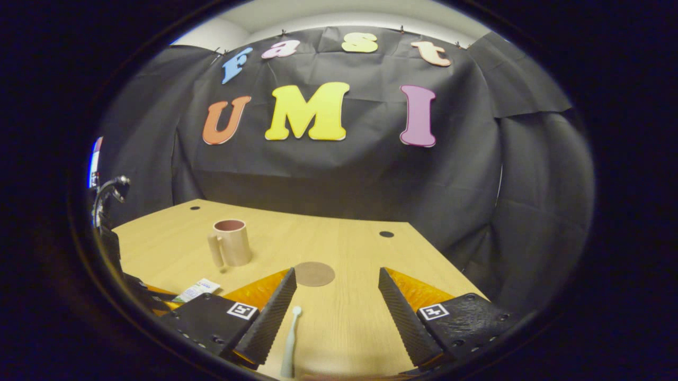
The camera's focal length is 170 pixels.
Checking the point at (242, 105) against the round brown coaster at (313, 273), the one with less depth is the round brown coaster at (313, 273).
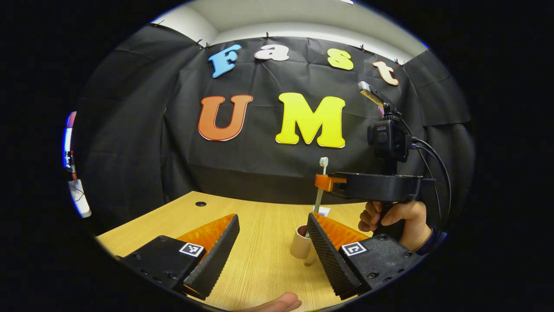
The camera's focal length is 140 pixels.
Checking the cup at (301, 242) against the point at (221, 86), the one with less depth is the cup at (301, 242).
